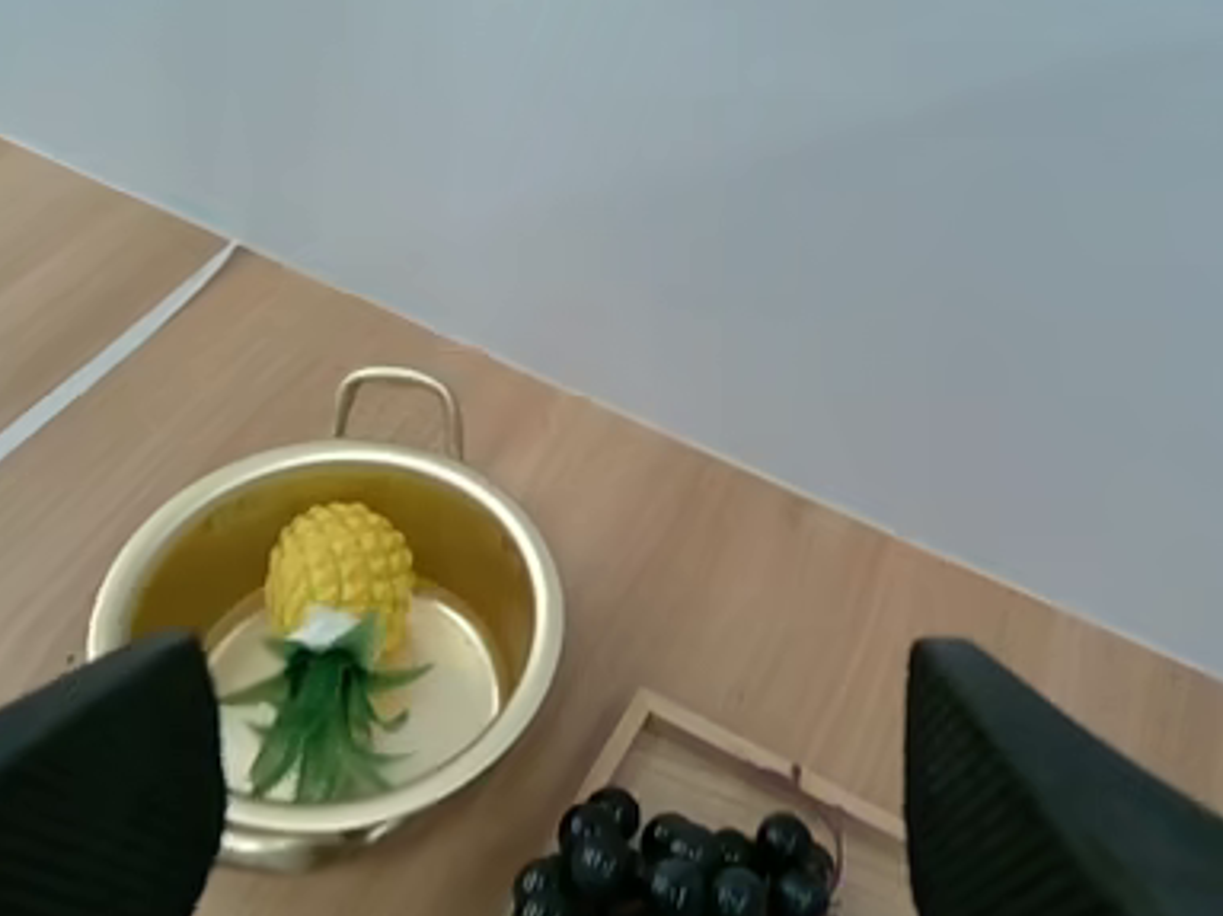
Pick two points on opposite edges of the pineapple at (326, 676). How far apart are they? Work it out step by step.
Actual size ≈ 10.6 cm
Endpoints: (294, 779), (378, 514)
Size in the image = √((378 − 294)² + (779 − 514)²) = 278 px
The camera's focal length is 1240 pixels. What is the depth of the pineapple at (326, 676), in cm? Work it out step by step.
Depth = focal length × actual size / size in the image = 1240 × 10.6 / 278 = 47.3 cm
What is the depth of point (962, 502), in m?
0.573
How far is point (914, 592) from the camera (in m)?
0.582
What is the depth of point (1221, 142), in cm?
41.2
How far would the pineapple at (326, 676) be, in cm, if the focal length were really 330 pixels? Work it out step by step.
Depth = focal length × actual size / size in the image = 330 × 10.6 / 278 = 12.6 cm
